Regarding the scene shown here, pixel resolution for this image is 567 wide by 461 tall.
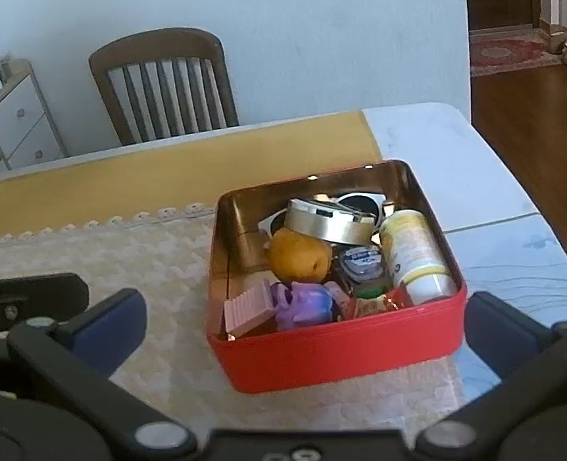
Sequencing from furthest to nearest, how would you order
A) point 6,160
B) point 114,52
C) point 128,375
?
point 114,52, point 6,160, point 128,375

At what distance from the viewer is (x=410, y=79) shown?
4.399 feet

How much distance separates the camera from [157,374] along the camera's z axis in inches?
15.11

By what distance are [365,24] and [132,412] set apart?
4.364 ft

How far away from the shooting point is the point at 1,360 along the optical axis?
7.7 centimetres

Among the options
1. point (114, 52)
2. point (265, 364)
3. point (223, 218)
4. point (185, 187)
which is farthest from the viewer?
point (114, 52)

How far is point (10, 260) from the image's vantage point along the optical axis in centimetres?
55.1

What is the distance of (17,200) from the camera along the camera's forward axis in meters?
0.664

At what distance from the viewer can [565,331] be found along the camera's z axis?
0.276 feet

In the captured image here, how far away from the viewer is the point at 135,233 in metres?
0.542

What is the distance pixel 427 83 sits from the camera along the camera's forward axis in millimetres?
1346

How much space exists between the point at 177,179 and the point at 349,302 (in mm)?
329

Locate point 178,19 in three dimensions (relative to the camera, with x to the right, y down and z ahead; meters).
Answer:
(-0.290, -0.563, 1.211)

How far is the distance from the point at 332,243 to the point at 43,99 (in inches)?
50.03

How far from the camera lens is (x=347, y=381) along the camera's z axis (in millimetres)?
346

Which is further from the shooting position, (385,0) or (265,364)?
(385,0)

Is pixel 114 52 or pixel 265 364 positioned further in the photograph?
pixel 114 52

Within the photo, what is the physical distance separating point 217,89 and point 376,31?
0.474 m

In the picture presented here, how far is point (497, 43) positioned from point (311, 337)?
2.845 m

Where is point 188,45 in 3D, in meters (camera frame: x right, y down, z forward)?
(-0.239, -0.452, 1.128)

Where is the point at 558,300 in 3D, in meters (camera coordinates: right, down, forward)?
(0.223, 0.062, 0.354)

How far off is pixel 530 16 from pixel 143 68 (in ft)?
8.540

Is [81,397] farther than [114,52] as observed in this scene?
No
